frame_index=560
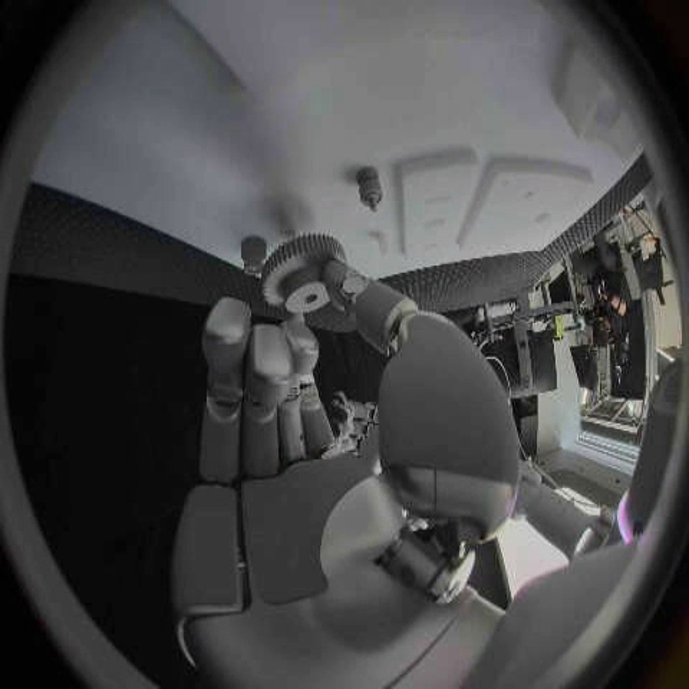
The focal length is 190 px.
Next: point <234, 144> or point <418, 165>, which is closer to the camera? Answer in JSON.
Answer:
{"value": "point <234, 144>"}
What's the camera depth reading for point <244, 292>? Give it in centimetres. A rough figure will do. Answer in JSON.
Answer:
{"value_cm": 25}
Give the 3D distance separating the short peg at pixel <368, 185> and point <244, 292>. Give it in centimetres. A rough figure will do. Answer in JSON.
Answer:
{"value_cm": 21}
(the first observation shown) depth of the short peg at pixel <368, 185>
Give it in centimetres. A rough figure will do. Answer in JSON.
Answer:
{"value_cm": 10}
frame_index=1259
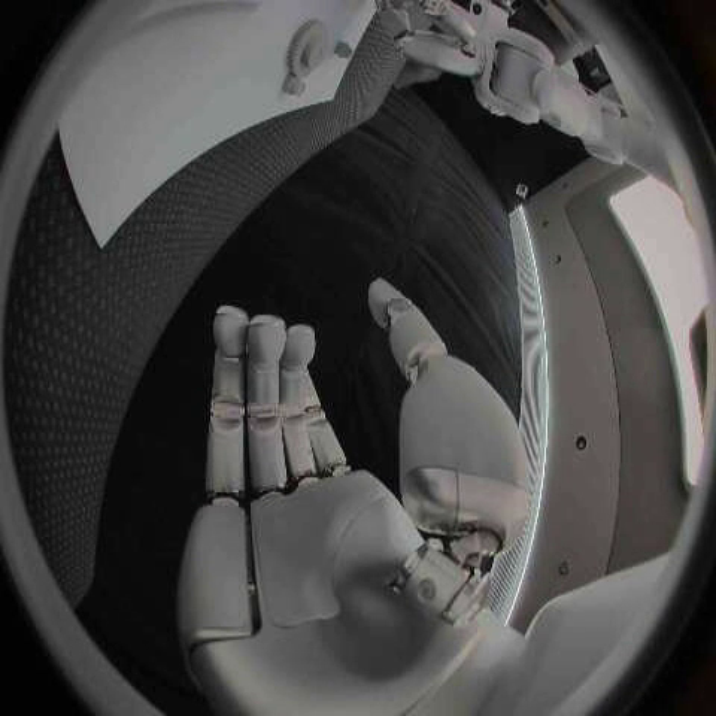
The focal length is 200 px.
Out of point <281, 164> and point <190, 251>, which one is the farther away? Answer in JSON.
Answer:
{"value": "point <281, 164>"}
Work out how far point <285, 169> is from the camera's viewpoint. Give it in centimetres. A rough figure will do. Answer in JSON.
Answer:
{"value_cm": 30}
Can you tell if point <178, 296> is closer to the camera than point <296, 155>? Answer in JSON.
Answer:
{"value": true}
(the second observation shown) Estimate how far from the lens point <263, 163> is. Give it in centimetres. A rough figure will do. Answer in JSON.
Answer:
{"value_cm": 23}
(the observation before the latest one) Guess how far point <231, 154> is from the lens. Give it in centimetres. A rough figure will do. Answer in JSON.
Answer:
{"value_cm": 7}
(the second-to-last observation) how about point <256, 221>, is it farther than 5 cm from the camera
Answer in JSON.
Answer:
{"value": true}
